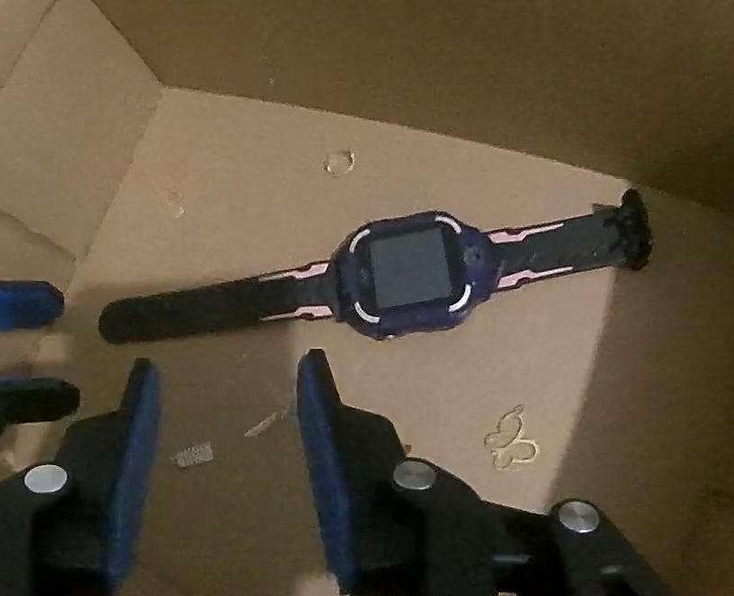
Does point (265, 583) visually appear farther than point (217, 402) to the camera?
No

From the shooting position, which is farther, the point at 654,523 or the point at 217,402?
the point at 217,402

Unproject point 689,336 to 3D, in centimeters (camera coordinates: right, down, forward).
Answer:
(12.0, 1.7, 18.2)

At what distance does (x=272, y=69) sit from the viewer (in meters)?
0.218

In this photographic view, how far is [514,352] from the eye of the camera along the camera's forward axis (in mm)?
195

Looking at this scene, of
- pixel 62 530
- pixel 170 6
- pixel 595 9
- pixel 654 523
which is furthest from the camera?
pixel 170 6

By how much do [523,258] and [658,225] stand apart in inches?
2.29

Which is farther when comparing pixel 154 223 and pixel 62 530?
pixel 154 223

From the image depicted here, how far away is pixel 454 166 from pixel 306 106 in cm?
7.2

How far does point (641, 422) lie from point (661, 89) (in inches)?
4.25

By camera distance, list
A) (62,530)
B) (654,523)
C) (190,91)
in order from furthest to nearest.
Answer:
(190,91), (654,523), (62,530)

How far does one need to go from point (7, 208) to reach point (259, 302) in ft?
0.363

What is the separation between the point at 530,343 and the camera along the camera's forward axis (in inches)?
7.68

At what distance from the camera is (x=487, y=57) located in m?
0.170

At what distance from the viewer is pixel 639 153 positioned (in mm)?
182

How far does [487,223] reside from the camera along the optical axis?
0.209 metres

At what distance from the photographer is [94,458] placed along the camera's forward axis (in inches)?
3.13

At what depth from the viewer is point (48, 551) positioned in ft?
0.198

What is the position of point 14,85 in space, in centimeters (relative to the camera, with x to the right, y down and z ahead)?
(-13.4, -8.2, 17.3)

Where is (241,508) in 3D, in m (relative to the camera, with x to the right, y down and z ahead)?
(-0.044, 0.080, 0.198)

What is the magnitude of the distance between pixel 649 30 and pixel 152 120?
22.9 cm

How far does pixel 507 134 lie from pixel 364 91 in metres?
0.059

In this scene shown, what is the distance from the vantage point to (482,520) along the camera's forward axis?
0.073 meters
